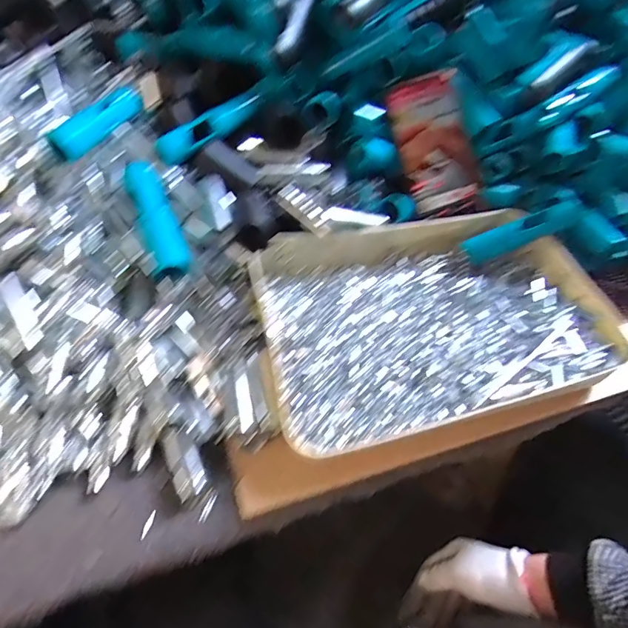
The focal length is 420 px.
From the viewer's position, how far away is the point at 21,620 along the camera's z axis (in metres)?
0.297

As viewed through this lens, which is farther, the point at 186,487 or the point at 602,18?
the point at 602,18

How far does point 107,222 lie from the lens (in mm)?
415

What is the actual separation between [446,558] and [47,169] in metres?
0.585

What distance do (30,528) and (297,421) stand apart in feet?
0.718

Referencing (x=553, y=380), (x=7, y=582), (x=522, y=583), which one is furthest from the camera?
(x=522, y=583)

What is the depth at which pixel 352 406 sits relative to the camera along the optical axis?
1.134 ft

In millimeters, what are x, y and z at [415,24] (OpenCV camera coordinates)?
(110, -313, 458)

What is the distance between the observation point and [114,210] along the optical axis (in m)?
0.420

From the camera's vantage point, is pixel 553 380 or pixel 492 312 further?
pixel 492 312

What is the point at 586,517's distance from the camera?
0.640 meters

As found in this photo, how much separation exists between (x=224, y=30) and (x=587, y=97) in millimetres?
415

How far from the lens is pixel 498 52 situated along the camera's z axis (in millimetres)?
475

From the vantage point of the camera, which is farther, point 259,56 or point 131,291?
point 259,56

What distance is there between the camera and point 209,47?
465 millimetres

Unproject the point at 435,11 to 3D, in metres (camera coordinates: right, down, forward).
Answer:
(0.127, -0.318, 0.447)

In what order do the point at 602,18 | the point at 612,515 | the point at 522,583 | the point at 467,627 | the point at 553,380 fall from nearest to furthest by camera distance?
the point at 553,380, the point at 522,583, the point at 467,627, the point at 602,18, the point at 612,515

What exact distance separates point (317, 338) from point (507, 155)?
0.321 meters

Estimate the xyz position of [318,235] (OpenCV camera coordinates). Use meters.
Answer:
(0.005, -0.082, 0.444)

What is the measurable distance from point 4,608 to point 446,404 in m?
0.357

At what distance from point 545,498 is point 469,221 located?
47.0cm

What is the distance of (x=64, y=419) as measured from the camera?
35.3 cm

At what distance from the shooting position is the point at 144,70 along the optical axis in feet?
1.589
